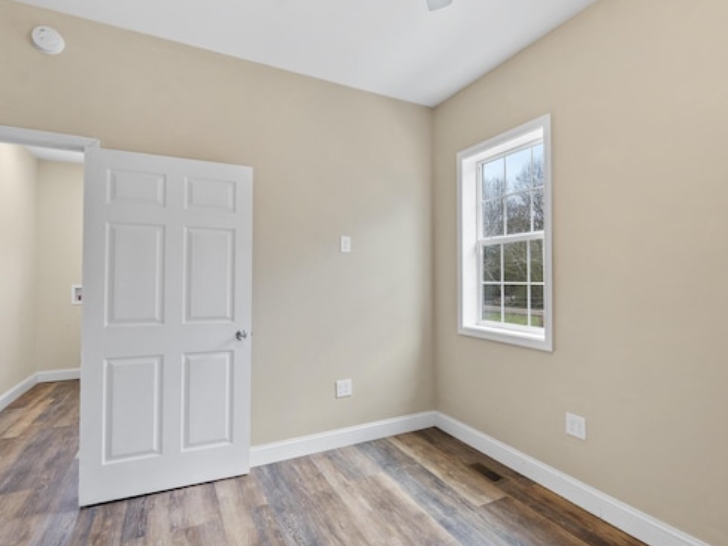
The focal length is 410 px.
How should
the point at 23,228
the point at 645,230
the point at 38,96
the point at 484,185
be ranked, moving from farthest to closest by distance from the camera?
the point at 23,228, the point at 484,185, the point at 38,96, the point at 645,230

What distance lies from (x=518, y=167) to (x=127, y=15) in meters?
2.56

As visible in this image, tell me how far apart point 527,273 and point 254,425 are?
6.94 feet

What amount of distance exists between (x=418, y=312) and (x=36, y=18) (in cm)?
304

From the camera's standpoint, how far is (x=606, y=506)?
204 centimetres

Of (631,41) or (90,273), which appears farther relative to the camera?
(90,273)

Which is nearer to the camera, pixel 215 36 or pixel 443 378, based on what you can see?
pixel 215 36

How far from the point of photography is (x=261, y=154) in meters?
2.86

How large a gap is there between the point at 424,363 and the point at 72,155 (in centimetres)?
463

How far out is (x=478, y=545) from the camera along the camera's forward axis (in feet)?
6.22

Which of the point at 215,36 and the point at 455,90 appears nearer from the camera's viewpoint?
the point at 215,36

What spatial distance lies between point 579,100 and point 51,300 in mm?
5886

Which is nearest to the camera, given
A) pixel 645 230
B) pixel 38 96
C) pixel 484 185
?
pixel 645 230

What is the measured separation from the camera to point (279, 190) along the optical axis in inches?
114

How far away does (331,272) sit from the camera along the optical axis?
3.07 metres

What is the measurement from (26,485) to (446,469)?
257cm

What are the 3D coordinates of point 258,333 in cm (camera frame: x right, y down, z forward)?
(-71, 41, 283)

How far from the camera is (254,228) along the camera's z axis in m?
2.83

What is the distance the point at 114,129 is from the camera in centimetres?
249

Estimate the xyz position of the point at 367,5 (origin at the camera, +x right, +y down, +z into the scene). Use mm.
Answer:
(26, -1459, 2246)

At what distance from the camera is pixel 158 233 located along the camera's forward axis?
8.11 ft

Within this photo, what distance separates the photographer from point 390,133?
3325mm

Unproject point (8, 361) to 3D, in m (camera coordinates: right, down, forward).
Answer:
(-3.54, 0.89, 4.24)
